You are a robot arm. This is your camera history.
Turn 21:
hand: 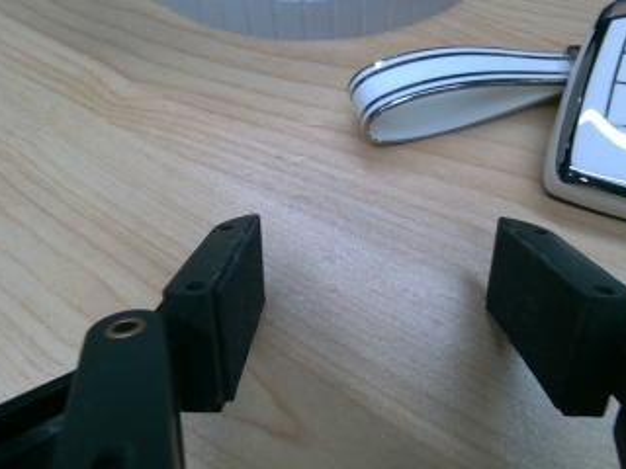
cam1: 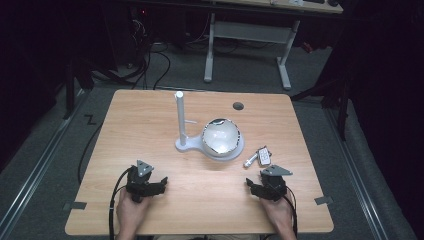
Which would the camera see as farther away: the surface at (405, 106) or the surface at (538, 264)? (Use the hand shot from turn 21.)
surface at (405, 106)

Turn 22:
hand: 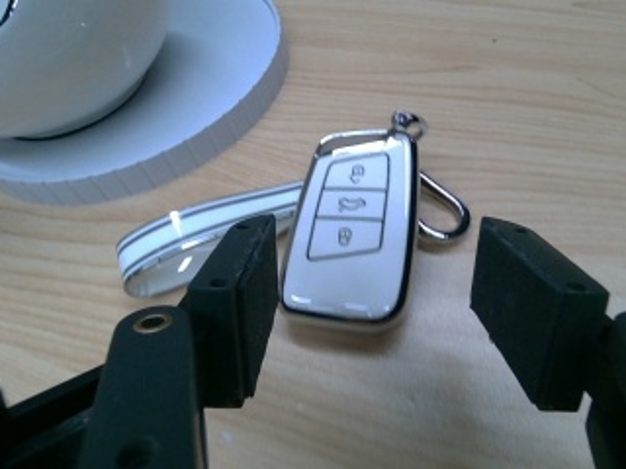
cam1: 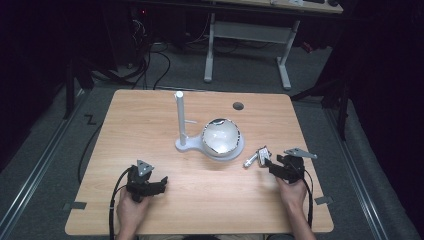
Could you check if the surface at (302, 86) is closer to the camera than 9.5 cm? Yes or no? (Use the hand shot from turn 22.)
no

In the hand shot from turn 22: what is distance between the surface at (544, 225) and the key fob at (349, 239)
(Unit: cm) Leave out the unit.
7.3

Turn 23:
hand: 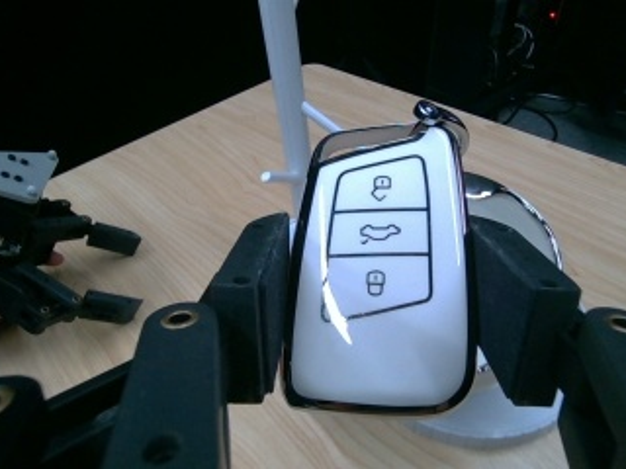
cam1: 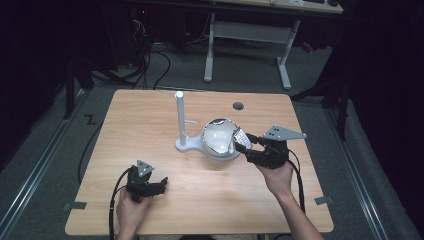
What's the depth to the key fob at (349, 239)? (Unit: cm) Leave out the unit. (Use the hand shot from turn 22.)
13.0

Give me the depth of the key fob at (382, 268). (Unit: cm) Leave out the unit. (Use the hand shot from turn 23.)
9.8

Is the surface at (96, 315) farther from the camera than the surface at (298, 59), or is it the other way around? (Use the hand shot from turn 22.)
surface at (298, 59)

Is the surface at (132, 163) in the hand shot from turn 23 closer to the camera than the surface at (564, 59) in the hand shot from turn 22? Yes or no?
no

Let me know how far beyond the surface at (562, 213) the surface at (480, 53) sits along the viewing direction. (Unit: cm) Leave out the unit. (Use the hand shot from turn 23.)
103.6

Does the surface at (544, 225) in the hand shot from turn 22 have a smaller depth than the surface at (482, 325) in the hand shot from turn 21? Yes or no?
no

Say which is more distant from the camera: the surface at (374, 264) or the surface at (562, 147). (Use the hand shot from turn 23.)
surface at (562, 147)

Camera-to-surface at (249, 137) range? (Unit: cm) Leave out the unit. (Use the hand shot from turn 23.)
53.3

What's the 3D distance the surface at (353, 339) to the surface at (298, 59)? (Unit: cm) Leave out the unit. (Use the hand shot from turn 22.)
15.2

